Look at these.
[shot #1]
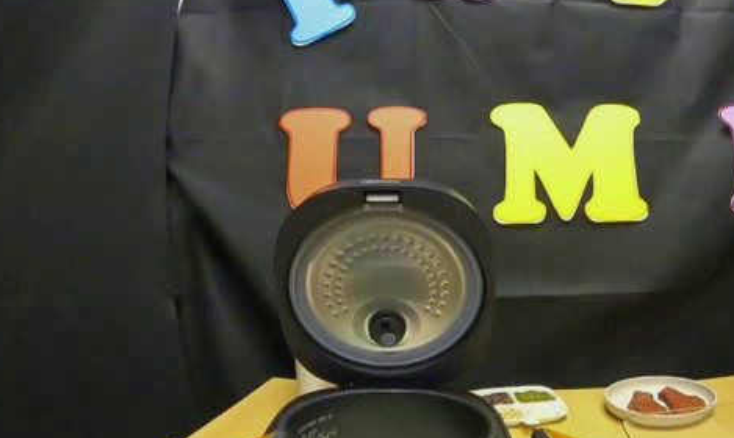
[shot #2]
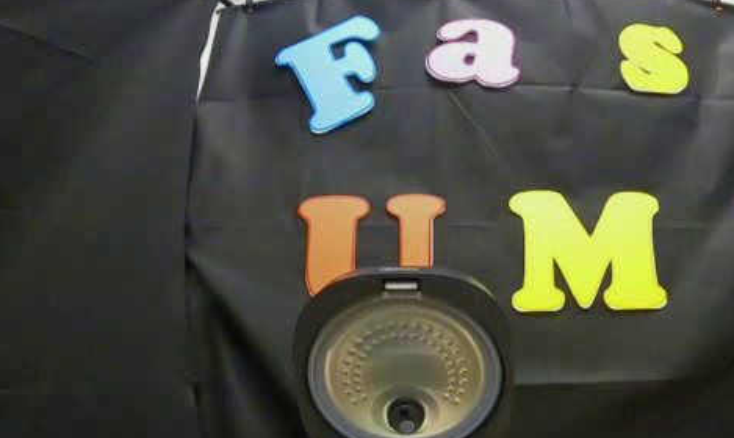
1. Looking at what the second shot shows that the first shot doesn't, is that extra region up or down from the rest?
Up.
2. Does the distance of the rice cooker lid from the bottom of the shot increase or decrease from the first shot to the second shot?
Decrease.
